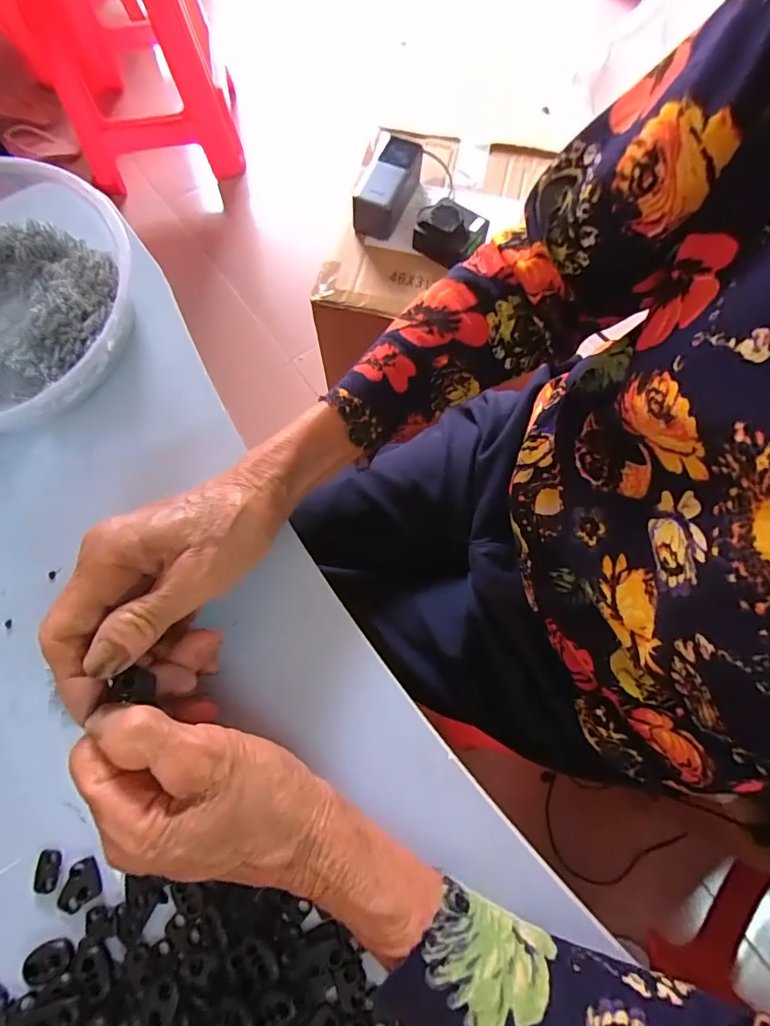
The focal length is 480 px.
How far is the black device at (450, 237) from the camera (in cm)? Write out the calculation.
Edges: (418, 213), (477, 248)
True span ≈ 8.9 cm
Span in pixels = √((477 − 418)² + (248 − 213)²) = 69 px
Distance = focal length × true span / span in pixels = 480 × 8.9 / 69 = 61.9 cm
